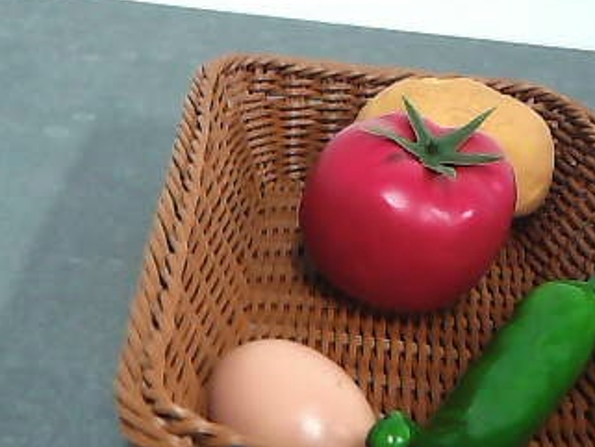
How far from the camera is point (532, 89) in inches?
17.37

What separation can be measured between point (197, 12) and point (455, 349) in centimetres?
45.6

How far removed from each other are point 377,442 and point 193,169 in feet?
0.419

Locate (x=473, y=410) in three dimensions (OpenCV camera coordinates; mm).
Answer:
(54, 58, 265)

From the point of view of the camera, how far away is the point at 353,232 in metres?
0.316

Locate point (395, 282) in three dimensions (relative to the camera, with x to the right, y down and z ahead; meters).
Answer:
(0.037, 0.022, 0.319)

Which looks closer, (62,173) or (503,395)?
(503,395)

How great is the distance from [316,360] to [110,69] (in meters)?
0.357

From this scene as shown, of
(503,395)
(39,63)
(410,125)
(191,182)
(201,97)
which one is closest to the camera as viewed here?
(503,395)

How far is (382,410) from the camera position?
0.294m

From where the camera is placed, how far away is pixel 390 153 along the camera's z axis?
1.042 ft

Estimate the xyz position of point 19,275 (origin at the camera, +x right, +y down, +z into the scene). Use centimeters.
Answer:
(-11.7, 2.2, 34.6)

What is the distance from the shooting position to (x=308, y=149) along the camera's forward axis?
436 millimetres

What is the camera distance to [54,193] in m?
0.410

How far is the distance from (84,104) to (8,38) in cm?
12.9

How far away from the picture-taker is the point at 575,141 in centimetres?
41.2

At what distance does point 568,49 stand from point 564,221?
0.392 m

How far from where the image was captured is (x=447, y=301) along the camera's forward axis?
1.097 feet

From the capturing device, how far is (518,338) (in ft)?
0.972

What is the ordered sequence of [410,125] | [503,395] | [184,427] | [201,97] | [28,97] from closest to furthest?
1. [184,427]
2. [503,395]
3. [410,125]
4. [201,97]
5. [28,97]

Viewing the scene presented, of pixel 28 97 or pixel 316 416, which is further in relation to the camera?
pixel 28 97

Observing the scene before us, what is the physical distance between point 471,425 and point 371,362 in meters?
0.062

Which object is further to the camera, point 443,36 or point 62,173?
point 443,36
